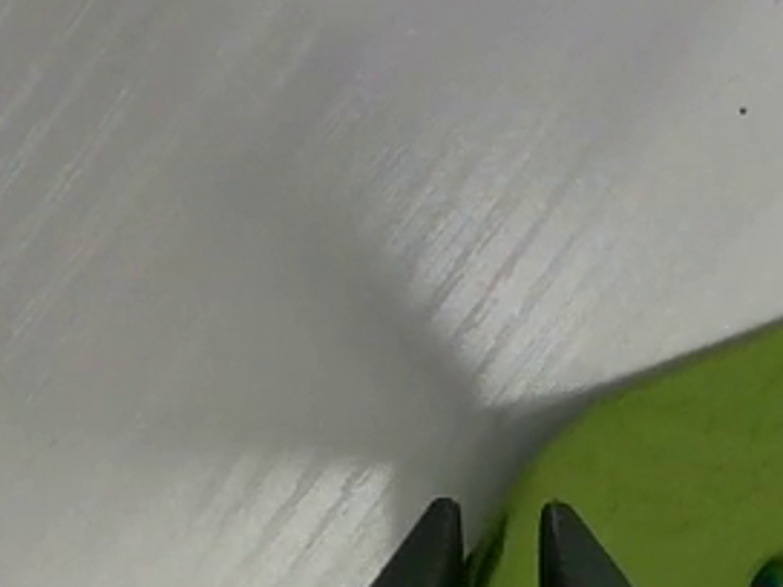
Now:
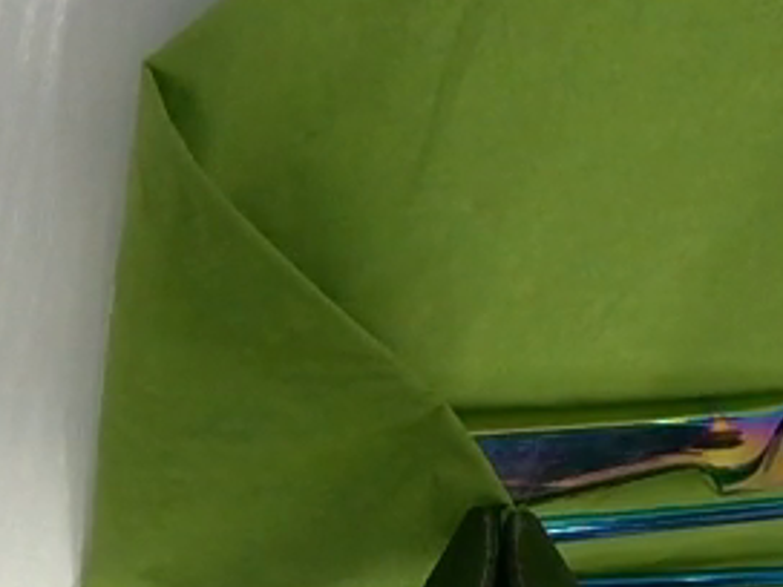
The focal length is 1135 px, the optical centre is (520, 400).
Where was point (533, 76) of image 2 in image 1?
out of view
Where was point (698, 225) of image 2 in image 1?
out of view
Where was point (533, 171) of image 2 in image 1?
out of view
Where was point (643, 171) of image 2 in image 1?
out of view
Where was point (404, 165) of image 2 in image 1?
out of view
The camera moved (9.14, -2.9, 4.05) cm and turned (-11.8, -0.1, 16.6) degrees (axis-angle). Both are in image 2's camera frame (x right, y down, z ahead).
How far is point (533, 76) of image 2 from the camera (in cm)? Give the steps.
Match in image 1: out of view, so can't triangulate
Depth: about 14.9 cm
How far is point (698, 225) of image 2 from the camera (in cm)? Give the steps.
Match in image 1: out of view, so can't triangulate
Depth: about 17.6 cm
